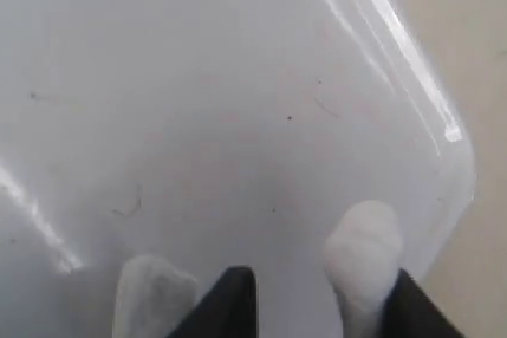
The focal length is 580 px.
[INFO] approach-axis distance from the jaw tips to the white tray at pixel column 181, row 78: 0.08 m
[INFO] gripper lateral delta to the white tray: left: 0.04 m
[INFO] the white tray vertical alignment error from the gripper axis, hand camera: up: 0.03 m
